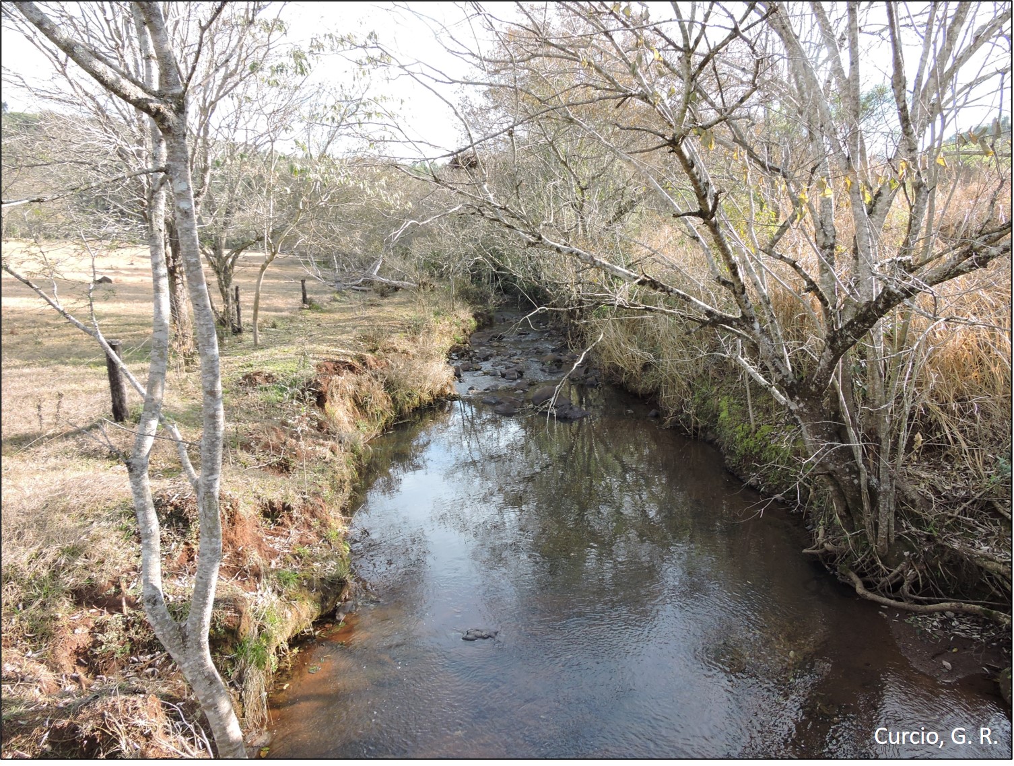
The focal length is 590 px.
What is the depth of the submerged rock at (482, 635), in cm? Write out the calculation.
Edges: (462, 635), (497, 635)
Physical size ≈ 31.8 cm
Size in pixels = 497 − 462 = 35 px
Depth = focal length × physical size ÷ size in pixels = 590 × 31.8 ÷ 35 = 536.1 cm
